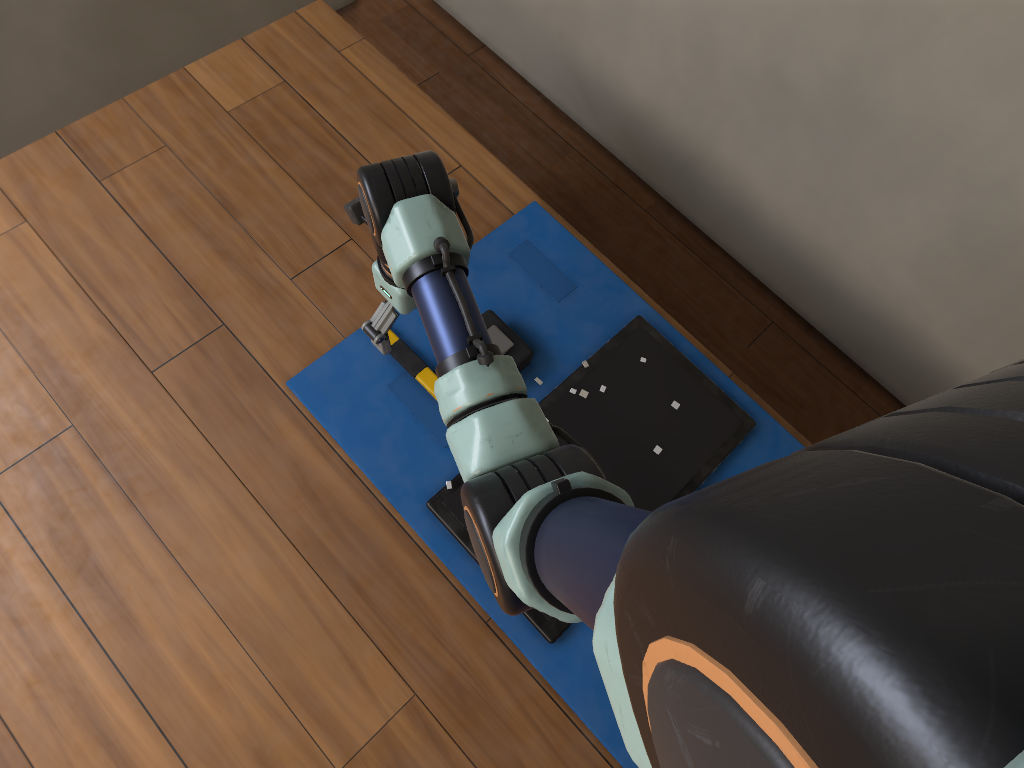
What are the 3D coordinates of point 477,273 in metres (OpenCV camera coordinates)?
(-0.061, -0.194, 1.088)

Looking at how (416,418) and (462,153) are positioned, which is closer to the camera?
(416,418)

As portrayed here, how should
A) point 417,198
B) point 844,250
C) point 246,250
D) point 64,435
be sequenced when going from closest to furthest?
point 417,198
point 64,435
point 246,250
point 844,250

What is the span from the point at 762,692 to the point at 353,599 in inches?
34.89

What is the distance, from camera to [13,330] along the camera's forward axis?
0.973 m

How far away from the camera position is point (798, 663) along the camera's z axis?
0.063 meters

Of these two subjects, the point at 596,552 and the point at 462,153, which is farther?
the point at 462,153

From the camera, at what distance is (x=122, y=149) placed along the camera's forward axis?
1.119 metres

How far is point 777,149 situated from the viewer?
1.692 metres

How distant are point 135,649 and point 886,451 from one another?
987mm

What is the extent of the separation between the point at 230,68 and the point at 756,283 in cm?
162.3

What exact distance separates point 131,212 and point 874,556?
1265 mm

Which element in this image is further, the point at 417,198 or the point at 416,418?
the point at 416,418

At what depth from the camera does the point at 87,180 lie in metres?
1.087

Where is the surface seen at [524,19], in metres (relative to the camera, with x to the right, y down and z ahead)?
(0.042, -1.230, 2.089)

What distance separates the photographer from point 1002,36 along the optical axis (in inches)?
46.58

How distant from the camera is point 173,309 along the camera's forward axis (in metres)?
1.013

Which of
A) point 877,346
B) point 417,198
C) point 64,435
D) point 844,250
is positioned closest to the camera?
point 417,198

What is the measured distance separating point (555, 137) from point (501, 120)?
20.1cm

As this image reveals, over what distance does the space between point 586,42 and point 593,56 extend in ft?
0.151

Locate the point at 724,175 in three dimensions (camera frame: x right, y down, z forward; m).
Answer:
(0.646, -0.633, 1.882)

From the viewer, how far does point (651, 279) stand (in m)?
2.014

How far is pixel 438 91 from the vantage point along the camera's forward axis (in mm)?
2222
